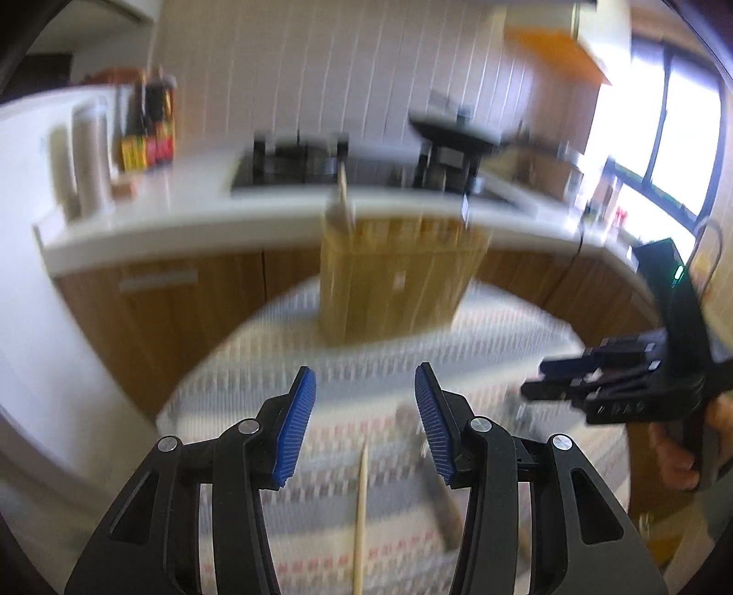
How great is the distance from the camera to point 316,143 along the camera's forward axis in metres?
0.603

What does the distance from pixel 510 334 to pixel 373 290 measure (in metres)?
0.254

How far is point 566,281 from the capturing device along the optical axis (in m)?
0.770

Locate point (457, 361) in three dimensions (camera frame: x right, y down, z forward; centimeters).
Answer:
(11.8, 7.5, 34.5)

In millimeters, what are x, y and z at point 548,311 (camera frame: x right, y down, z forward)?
(650, 25, 853)

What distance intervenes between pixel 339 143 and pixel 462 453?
69.3 cm

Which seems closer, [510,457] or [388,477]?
[510,457]

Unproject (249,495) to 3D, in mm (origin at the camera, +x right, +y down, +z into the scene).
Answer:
(-28, 47, 52)

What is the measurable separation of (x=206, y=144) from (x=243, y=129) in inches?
5.14

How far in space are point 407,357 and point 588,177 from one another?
1.296m

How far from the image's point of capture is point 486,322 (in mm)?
411

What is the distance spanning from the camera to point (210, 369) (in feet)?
0.915

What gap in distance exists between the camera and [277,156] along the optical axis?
0.555 m

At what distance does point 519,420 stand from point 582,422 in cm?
12.3

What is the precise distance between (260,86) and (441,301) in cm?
83.3

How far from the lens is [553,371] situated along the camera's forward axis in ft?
0.669

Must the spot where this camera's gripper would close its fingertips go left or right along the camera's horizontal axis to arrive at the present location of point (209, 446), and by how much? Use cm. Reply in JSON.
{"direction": "left", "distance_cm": 4.9}

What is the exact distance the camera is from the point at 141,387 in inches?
18.31

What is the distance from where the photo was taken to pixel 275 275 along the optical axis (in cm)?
41.6

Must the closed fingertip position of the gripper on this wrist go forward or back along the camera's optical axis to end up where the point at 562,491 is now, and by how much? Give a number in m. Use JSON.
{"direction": "back", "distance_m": 0.081}

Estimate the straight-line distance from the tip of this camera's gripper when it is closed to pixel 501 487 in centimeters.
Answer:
8.4

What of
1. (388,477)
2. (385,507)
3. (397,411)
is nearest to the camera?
(385,507)

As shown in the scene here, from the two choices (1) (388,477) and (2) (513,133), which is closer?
(1) (388,477)

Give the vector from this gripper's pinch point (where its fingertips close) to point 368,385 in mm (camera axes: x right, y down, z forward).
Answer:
(2, 55, 172)

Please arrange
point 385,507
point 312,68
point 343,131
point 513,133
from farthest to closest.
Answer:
point 513,133
point 343,131
point 312,68
point 385,507

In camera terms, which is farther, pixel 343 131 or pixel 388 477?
pixel 343 131

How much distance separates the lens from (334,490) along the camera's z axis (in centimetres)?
21.0
